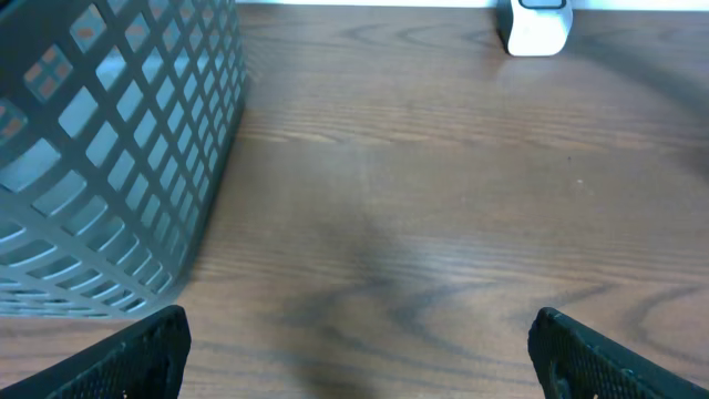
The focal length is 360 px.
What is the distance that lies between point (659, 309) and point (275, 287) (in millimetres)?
362

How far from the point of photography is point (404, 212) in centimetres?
39.3

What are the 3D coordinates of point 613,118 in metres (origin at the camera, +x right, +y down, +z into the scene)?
(0.346, -0.111, 0.482)

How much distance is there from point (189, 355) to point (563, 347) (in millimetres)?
314

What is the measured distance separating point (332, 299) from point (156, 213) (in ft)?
0.549

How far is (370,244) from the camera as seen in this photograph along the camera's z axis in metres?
0.370

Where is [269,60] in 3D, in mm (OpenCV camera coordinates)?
(-134, -213, 548)

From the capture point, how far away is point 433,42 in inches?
22.82

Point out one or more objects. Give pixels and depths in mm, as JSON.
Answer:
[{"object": "small white scanner", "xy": [537, 32], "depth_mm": 525}]

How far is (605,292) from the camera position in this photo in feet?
1.124

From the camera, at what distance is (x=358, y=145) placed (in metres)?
0.448

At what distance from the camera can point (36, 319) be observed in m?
0.323

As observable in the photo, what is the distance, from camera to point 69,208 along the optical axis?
17.8 centimetres

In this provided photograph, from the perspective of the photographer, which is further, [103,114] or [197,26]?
[197,26]

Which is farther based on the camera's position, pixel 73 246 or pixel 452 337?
pixel 452 337

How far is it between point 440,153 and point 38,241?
0.379 m

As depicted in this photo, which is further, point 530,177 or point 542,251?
point 530,177

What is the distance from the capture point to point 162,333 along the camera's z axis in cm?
8.8
